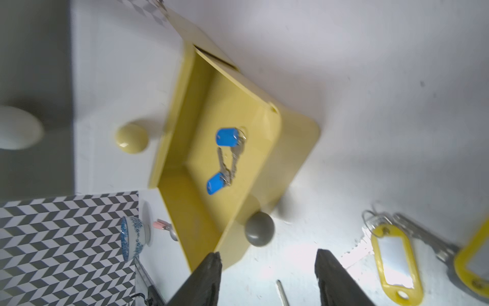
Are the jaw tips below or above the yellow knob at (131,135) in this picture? Below
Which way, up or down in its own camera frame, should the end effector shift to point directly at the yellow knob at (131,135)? up
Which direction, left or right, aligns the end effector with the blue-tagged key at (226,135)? left
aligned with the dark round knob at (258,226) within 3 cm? Yes
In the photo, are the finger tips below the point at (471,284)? No
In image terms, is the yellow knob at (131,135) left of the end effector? Yes
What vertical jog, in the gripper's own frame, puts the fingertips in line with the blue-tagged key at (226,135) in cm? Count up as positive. 1.3
